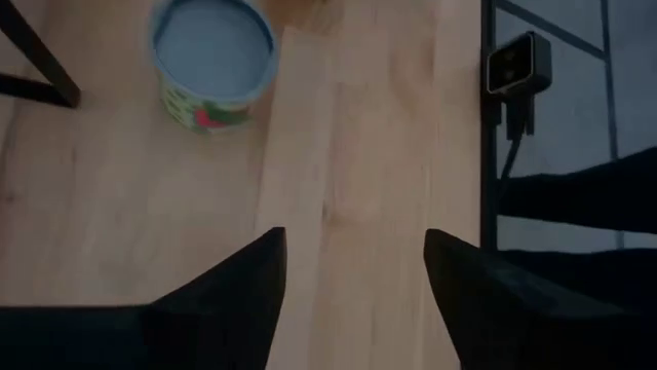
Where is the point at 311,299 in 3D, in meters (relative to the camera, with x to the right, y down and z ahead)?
(-0.013, 0.076, 0.228)

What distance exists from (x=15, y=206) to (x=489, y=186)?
1.109ft

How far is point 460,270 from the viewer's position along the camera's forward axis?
8.4cm

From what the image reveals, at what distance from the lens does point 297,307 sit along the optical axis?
22.3 centimetres

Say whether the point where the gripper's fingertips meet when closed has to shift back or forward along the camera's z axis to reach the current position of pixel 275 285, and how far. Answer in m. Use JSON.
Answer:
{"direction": "back", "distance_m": 0.021}

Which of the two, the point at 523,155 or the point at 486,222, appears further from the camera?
the point at 523,155

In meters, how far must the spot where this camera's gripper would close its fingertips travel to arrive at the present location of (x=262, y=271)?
0.042

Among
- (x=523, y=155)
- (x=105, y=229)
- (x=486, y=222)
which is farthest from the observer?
(x=523, y=155)

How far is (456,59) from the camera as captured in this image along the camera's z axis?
31.3cm

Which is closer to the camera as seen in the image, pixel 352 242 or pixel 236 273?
pixel 236 273

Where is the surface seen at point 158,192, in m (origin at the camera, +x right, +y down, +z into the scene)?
(-0.104, 0.003, 0.200)

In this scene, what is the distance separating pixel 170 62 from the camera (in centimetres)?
16.4

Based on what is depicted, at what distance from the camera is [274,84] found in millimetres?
239

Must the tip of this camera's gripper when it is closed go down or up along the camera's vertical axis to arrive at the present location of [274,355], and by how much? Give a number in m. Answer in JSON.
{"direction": "down", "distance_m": 0.088}

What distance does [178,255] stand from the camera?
200 mm

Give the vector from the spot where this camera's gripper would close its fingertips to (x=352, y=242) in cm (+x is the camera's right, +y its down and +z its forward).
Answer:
(0.6, 2.1, 13.6)

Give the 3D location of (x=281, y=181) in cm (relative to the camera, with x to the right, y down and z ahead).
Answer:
(-3.4, -0.5, 23.1)

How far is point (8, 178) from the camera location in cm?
17.4

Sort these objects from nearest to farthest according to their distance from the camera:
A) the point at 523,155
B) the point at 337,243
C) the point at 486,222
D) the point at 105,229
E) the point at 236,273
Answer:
the point at 236,273 < the point at 105,229 < the point at 337,243 < the point at 486,222 < the point at 523,155

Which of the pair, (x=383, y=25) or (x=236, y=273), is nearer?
(x=236, y=273)

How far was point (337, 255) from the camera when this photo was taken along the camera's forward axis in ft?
0.786

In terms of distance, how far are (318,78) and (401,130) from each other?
8.0 centimetres

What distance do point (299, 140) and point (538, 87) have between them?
20.7cm

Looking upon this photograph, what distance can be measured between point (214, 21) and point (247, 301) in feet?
0.537

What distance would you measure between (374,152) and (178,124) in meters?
0.142

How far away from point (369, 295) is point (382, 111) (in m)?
0.145

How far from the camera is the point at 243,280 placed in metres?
0.068
